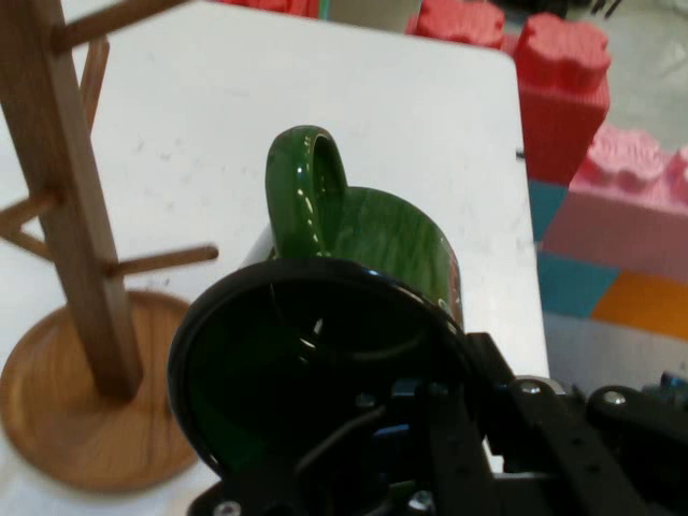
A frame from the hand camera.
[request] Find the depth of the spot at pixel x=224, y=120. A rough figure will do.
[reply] 0.63 meters
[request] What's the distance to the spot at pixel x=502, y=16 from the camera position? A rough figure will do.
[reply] 0.91 meters
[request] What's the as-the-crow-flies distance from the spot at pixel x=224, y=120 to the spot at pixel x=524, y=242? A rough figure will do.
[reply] 0.31 meters
